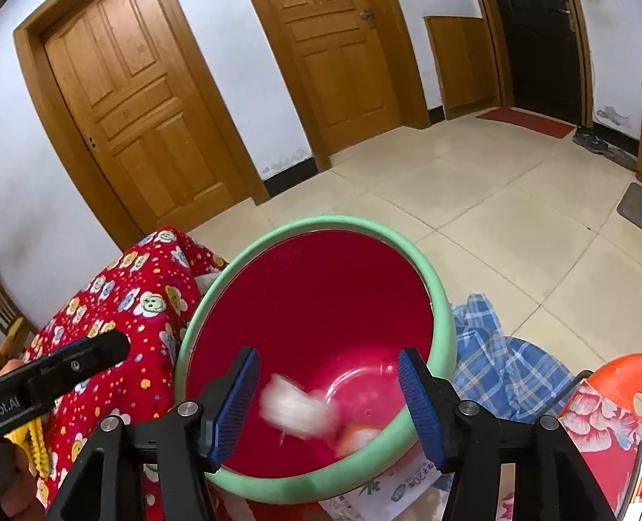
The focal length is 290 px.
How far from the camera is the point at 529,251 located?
80.4 centimetres

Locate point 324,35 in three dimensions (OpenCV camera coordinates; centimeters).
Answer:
(0.4, -151.0, 147.4)

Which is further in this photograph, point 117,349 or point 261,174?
point 261,174

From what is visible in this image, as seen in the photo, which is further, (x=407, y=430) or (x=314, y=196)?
(x=314, y=196)

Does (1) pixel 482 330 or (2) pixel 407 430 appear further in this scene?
(1) pixel 482 330

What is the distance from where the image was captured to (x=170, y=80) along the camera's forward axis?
1288 millimetres

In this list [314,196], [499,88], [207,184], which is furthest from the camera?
[499,88]

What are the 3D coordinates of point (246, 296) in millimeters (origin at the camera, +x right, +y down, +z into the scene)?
(-82, 38, 306)

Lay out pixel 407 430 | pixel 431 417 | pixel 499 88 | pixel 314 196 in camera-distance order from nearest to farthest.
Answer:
1. pixel 431 417
2. pixel 407 430
3. pixel 314 196
4. pixel 499 88

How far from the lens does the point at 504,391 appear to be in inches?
17.88

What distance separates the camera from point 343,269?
298mm

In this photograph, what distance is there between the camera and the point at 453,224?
1038 mm

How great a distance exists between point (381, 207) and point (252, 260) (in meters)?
1.07

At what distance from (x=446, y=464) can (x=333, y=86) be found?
2.07 metres

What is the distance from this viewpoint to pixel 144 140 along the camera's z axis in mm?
1412

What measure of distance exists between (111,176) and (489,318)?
206.8cm

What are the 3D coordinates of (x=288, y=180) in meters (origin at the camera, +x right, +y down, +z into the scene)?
(-0.205, -0.501, 1.727)

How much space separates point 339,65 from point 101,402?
209.7cm

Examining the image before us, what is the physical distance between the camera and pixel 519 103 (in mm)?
1852

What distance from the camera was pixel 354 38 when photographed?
155.3cm

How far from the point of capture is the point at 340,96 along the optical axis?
5.786ft

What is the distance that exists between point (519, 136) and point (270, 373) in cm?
204.9

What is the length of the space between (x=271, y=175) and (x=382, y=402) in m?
1.55
